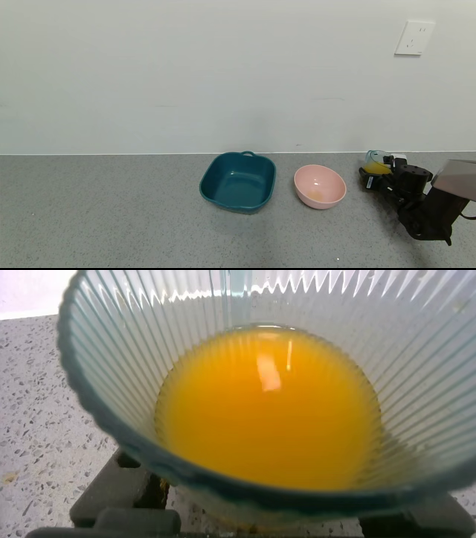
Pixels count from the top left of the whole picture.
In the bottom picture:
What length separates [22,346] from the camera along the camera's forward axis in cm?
18.7

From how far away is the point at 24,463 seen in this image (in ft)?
0.448

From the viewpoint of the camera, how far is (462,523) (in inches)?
2.49

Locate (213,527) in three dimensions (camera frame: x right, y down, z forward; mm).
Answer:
(-11, 59, 119)

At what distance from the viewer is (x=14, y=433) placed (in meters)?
0.147

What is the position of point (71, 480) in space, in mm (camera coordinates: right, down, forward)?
(-90, 41, 131)

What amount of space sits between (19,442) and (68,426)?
0.092 ft

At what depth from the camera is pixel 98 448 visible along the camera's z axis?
0.141 metres

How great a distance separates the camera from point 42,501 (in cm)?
12.6

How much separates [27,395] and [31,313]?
3.67 inches

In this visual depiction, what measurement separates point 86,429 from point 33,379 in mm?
66

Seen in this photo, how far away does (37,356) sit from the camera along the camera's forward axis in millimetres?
182

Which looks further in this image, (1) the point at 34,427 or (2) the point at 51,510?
(1) the point at 34,427

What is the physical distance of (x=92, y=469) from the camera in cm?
13.4

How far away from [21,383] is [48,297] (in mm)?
86

